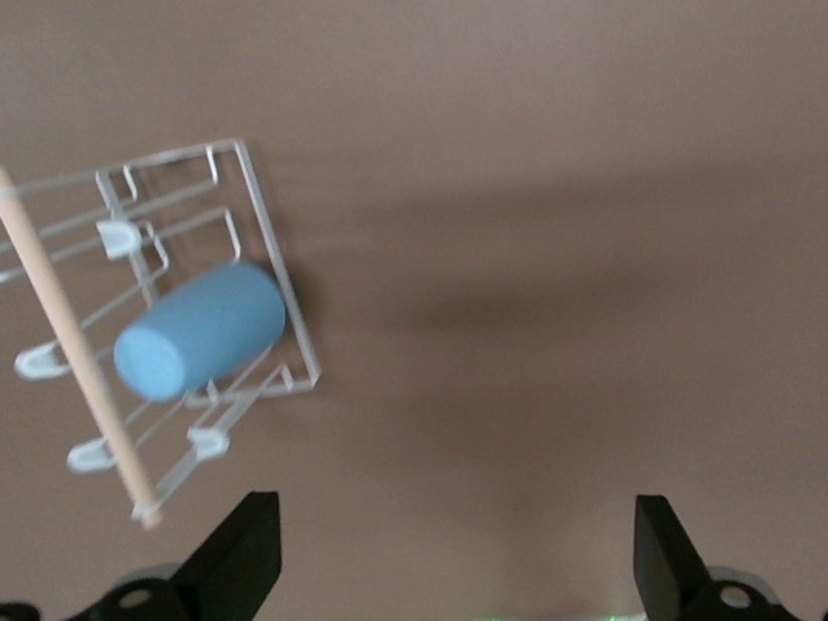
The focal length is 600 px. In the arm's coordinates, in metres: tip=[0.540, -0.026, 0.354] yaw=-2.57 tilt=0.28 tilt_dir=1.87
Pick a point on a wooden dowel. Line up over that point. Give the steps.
Wooden dowel: pixel (37, 267)
Where the gripper would land: (517, 206)
Gap right in the image ≈ -0.277 m
Gap up in the image ≈ 0.004 m
Image right, in the arm's axes = (cos(yaw), sin(yaw)) = (cos(-2.57), sin(-2.57)) = (-0.841, -0.541)
Image up, in the arm's axes = (-sin(yaw), cos(yaw)) = (0.541, -0.841)
Move = gap right * image right + gap up * image up = -0.277 * (-0.841, -0.541) + 0.004 * (0.541, -0.841) = (0.235, 0.146) m
Goal = tip + move = (0.540, -0.026) + (0.235, 0.146) = (0.775, 0.120) m
Length of the move = sqrt(0.235^2 + 0.146^2) = 0.277 m
Lined up already (within 0.02 m)? 0.277 >= 0.02, so no
